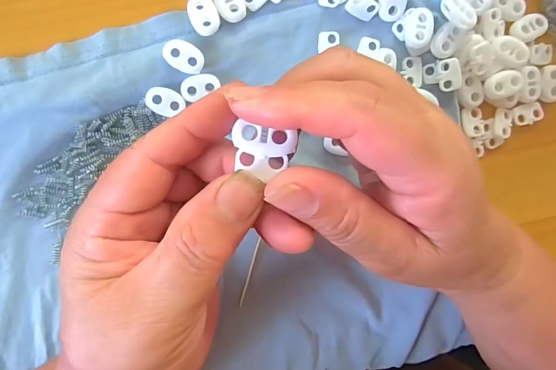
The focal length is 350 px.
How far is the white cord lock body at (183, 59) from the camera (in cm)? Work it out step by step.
Edges: (163, 46), (203, 67)
Physical size ~ 2.5 cm
Size in the image = sqrt((203 - 163)**2 + (67 - 46)**2) = 45 px
Distance = focal length * physical size / size in the image = 350 * 2.5 / 45 = 19.4 cm
